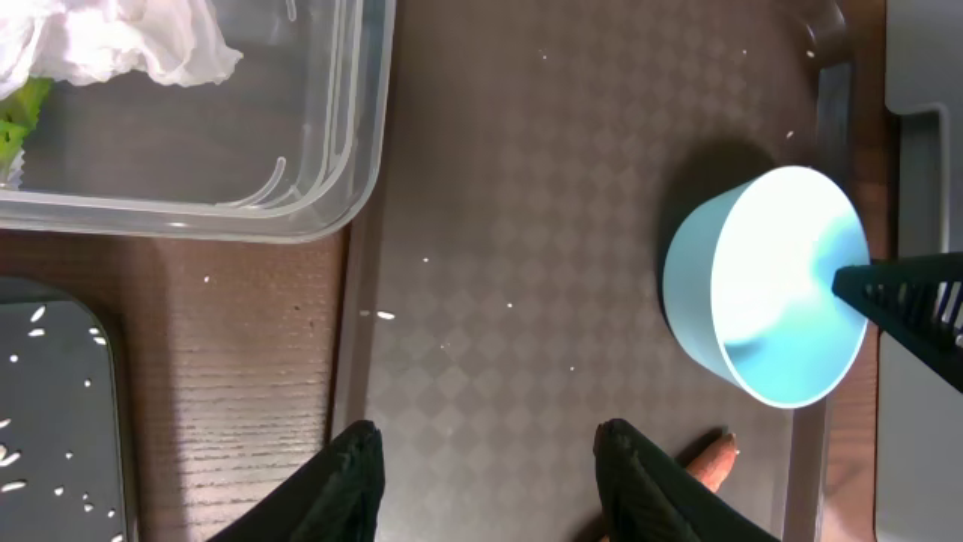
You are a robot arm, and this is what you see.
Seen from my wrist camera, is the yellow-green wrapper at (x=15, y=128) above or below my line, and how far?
Estimate: 0.047 m up.
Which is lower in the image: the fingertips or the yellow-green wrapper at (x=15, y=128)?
In the image, the fingertips appear lower than the yellow-green wrapper at (x=15, y=128).
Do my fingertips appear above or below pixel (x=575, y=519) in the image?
In the image, the fingertips are above pixel (x=575, y=519).
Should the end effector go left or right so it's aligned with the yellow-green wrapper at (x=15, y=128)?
My answer: left.
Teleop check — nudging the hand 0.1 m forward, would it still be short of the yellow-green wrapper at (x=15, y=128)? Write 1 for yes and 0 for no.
0
